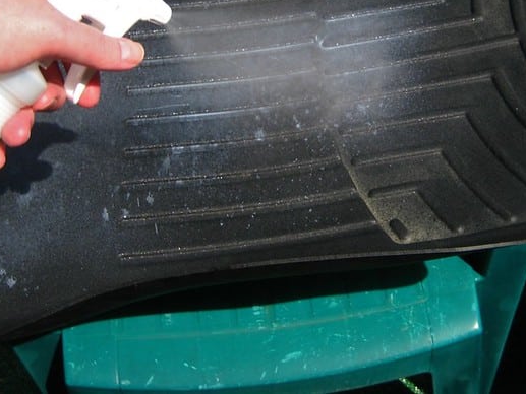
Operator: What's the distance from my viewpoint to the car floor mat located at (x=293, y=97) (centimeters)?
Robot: 116.3
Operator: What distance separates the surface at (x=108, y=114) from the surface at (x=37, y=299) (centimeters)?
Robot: 18.7
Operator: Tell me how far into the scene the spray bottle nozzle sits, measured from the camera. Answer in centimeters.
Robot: 103.9
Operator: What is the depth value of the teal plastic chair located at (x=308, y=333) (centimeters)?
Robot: 113.6
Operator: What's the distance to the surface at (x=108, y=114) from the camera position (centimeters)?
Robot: 116.5
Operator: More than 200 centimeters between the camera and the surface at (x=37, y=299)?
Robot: no
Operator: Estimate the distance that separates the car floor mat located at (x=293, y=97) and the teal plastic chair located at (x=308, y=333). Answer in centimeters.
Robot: 21.1
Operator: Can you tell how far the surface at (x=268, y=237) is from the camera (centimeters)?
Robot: 108.7
